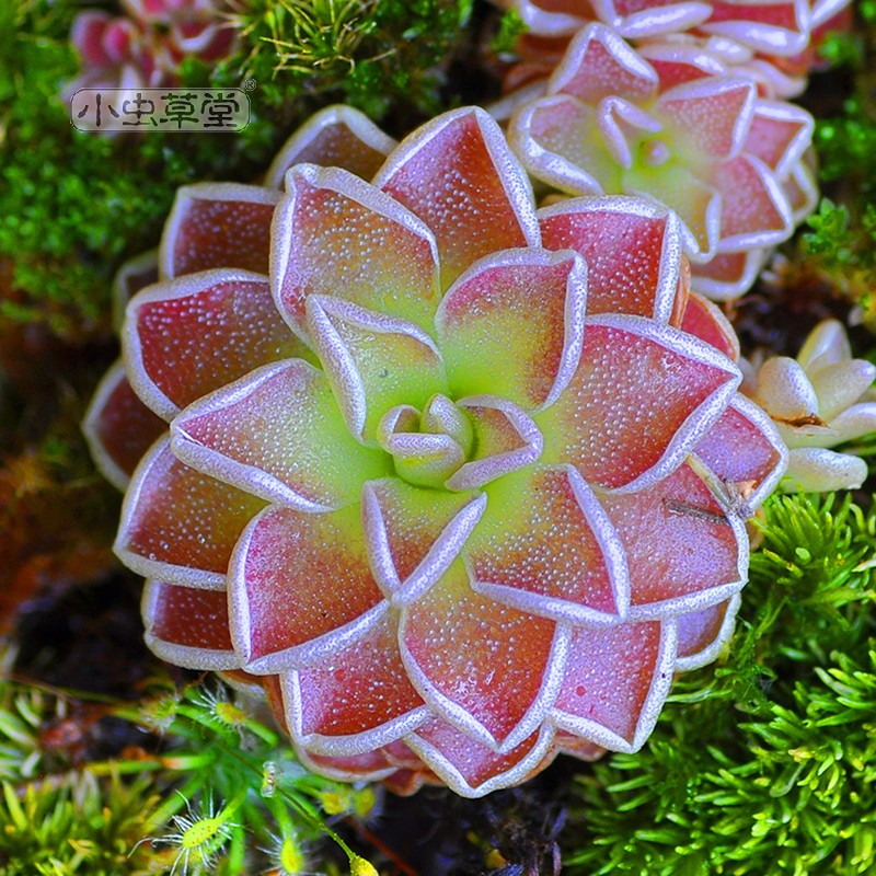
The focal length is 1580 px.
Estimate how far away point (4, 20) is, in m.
0.16
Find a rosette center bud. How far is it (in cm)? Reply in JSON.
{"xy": [427, 440], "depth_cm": 12.8}
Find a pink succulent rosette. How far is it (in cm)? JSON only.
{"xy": [431, 458], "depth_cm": 13.0}
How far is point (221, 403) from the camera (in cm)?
12.9
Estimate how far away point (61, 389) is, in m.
0.17
